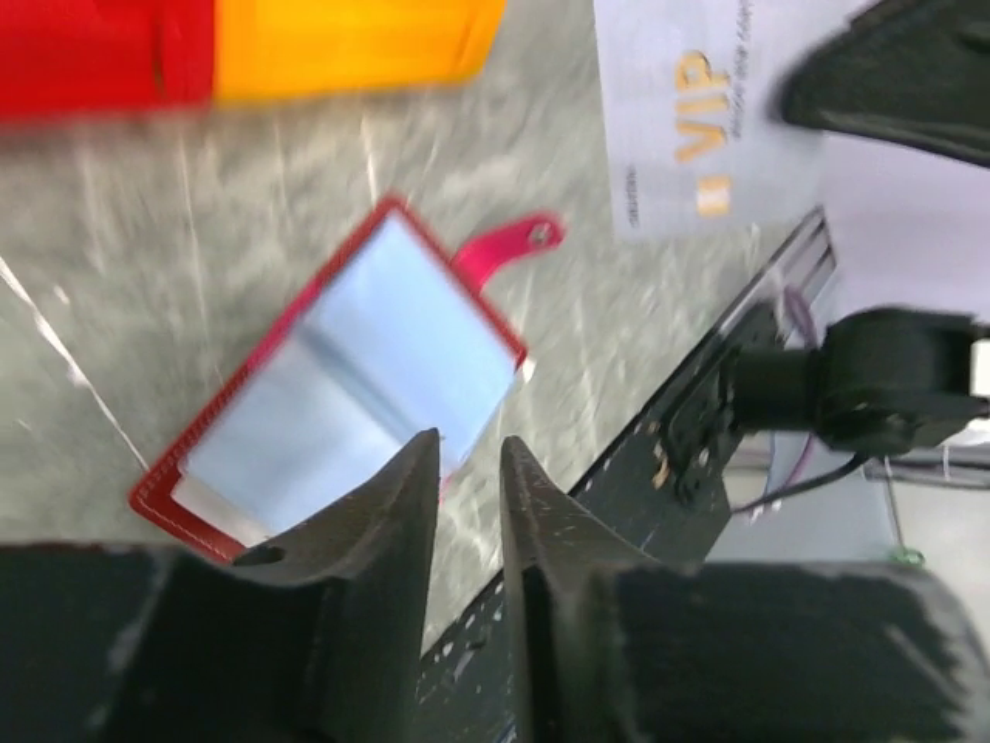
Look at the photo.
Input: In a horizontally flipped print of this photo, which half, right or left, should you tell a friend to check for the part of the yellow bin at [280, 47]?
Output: right
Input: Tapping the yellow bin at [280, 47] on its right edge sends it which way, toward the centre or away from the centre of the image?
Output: away from the centre
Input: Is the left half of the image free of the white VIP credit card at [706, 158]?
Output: yes
